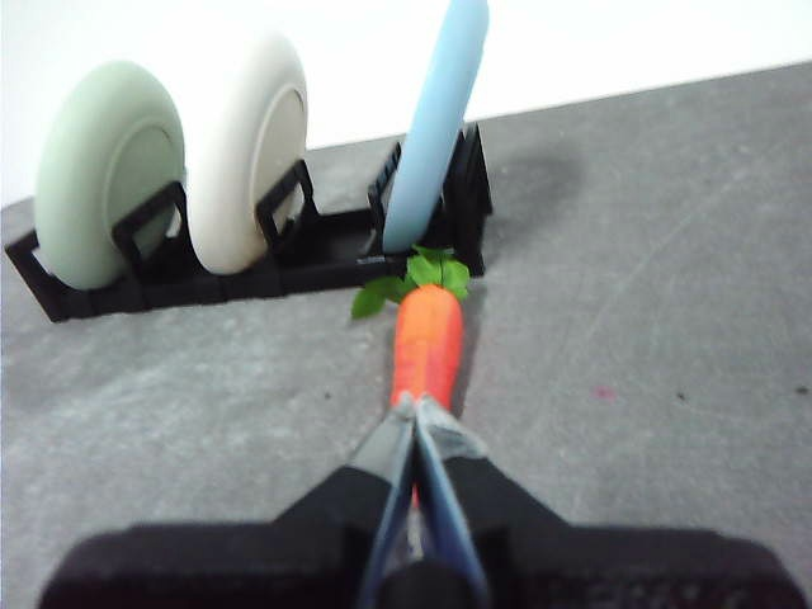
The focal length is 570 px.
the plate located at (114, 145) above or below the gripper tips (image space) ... above
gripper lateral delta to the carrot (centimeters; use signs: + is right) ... 0.8
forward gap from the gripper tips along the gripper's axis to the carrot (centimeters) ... 18.8
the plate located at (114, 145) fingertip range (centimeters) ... 39.8
